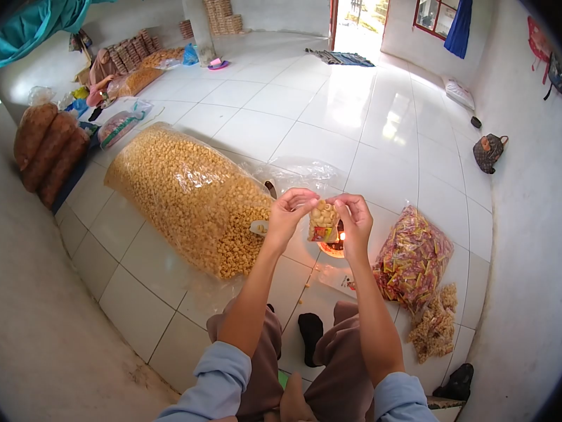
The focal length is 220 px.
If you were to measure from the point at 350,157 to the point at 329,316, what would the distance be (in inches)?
32.74

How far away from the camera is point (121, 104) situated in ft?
5.120

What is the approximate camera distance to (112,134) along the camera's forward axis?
1.178 m

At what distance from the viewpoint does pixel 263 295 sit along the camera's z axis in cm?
33.3

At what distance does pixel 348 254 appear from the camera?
341 millimetres

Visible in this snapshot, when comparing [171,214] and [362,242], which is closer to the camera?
[362,242]

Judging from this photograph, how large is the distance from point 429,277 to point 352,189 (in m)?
0.524

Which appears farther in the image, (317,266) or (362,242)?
(317,266)

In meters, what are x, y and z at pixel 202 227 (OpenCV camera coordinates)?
(-0.286, 0.058, 0.748)

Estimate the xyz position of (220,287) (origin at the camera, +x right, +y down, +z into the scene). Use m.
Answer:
(-0.203, 0.256, 0.675)

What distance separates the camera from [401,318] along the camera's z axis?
0.684 metres

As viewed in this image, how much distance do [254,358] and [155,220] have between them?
61.8 centimetres

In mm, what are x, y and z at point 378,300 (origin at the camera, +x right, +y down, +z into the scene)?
(165, 147, 311)

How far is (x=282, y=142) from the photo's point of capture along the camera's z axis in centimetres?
113.6

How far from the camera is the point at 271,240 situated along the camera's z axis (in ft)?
1.148

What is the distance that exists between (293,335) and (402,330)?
46.4 centimetres

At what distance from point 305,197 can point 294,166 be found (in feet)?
2.279

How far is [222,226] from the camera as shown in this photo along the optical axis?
2.565 feet

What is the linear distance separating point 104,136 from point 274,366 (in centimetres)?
179.4

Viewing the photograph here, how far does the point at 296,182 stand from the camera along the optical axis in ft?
2.878
